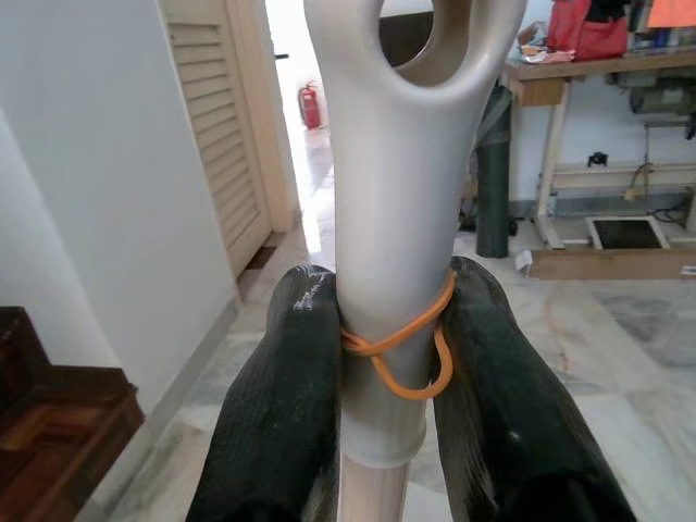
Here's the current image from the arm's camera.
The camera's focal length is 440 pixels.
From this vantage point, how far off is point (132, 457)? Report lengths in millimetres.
980 millimetres.

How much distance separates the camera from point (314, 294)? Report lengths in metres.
0.078 metres.

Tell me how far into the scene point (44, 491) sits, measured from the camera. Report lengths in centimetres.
78.9 centimetres.

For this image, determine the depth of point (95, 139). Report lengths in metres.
0.877 metres.

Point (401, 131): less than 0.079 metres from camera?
Yes.

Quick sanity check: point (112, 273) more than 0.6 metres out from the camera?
Yes.

